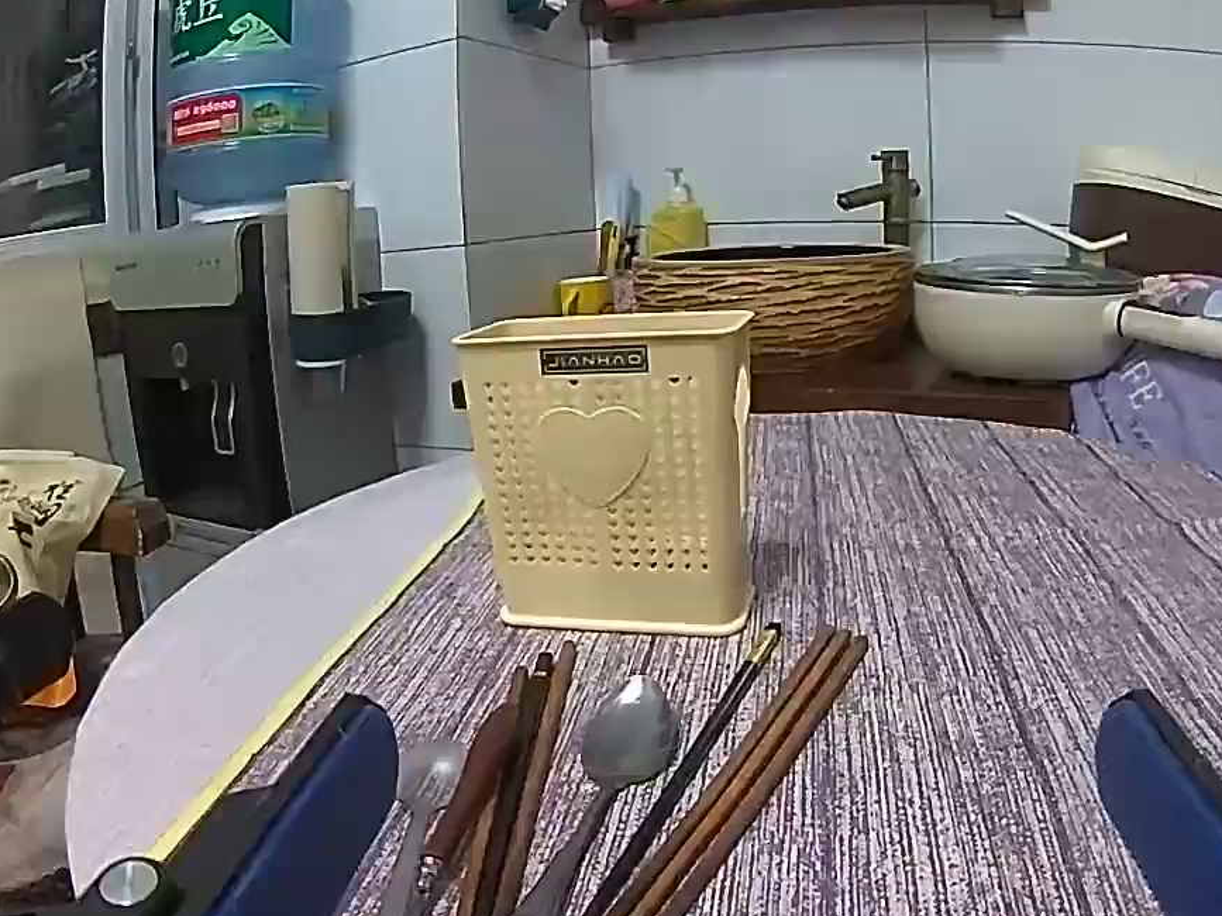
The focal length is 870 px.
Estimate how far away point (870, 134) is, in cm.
134.0
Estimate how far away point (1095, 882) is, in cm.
24.3
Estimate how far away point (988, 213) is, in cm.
132.0
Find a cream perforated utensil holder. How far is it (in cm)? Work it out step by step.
Pixel: (612, 430)
Edge pixels: (478, 472), (746, 472)
Size in pixels = 746 − 478 = 268 px
True size ≈ 13.7 cm
Depth = focal length × true size ÷ size in pixels = 870 × 13.7 ÷ 268 = 44.5 cm
